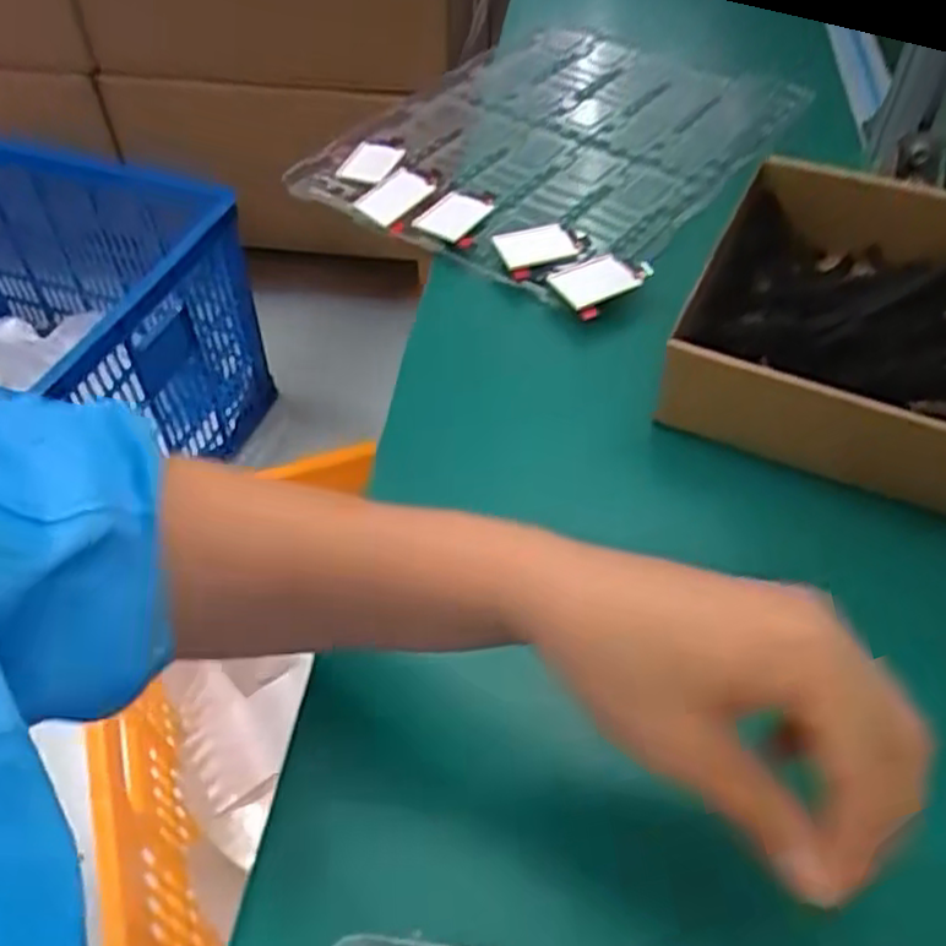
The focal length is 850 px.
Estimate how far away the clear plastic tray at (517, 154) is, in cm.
62.0
